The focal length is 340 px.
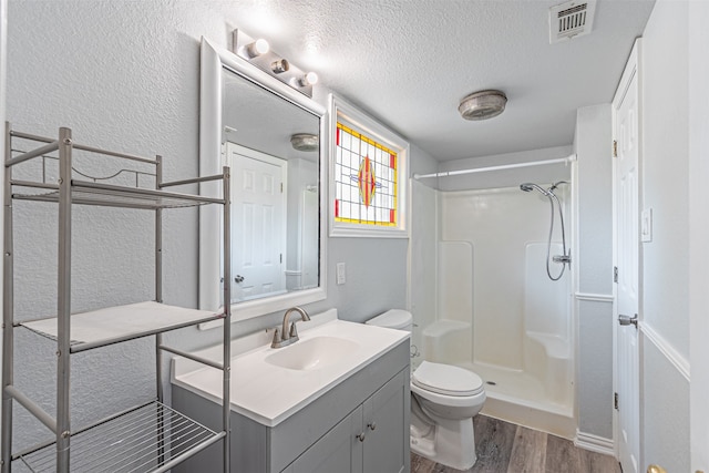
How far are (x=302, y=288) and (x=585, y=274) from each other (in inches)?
69.0

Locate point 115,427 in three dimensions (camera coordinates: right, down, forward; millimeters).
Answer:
(-715, 570, 1013)

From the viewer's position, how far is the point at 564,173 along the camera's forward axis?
119 inches

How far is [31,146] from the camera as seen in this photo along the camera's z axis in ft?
2.82

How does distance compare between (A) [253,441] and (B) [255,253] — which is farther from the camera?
(B) [255,253]

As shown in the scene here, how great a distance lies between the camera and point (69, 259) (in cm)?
62

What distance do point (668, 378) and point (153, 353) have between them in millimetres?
1660

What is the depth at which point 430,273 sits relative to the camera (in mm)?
3252

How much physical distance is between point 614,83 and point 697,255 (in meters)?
1.73

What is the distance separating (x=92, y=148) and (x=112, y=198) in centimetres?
14

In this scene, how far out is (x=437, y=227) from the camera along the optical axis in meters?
3.48

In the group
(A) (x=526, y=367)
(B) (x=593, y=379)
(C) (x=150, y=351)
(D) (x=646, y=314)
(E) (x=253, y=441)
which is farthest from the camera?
(A) (x=526, y=367)

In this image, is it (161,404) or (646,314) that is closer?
(161,404)

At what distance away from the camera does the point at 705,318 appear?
0.51 m

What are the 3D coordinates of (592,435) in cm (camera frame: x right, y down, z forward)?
(148, 124, 211)

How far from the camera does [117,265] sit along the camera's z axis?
3.35 feet

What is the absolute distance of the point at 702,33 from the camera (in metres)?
0.54

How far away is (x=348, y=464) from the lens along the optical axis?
3.98ft

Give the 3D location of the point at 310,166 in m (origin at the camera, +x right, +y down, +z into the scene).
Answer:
(-0.23, -0.36, 1.76)

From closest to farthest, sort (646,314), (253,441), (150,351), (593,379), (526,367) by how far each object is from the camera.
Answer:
(253,441)
(150,351)
(646,314)
(593,379)
(526,367)

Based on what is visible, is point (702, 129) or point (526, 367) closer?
point (702, 129)

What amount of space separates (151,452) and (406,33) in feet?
5.75

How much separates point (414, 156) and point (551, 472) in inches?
93.1
